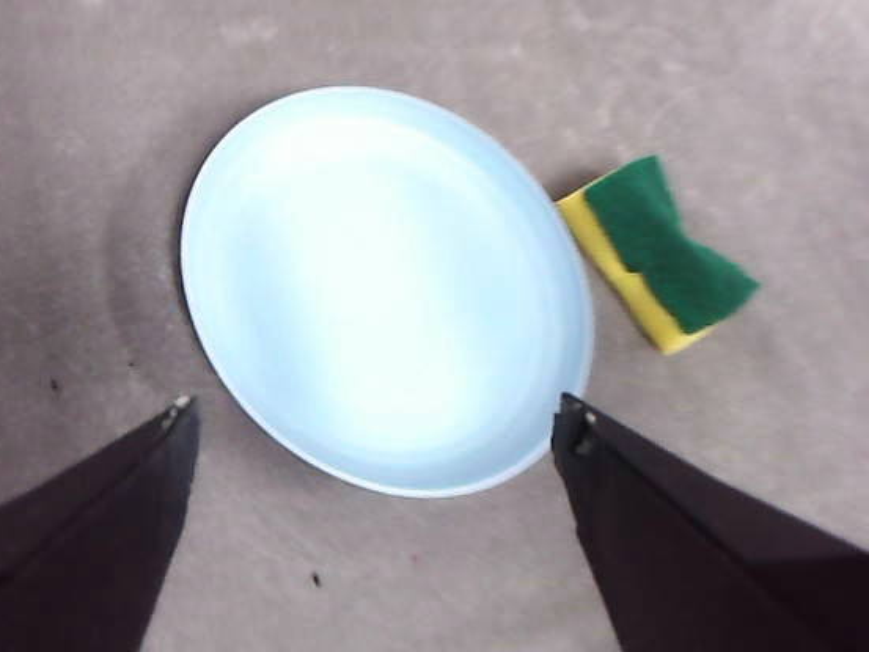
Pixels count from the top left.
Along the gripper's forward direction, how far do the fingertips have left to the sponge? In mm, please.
257 millimeters in the pointing direction.
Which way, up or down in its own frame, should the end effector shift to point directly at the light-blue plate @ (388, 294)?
You'd move down.
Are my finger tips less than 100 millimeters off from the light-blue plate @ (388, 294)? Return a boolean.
false
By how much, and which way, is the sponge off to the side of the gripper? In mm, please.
Just about 167 millimeters right.
